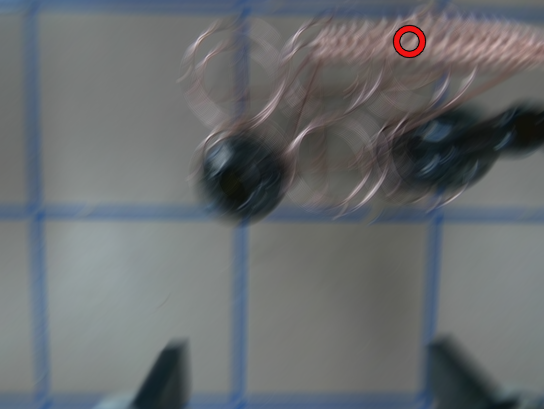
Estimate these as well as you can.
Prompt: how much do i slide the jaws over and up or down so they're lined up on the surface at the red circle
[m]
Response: right by 0.038, up by 0.120

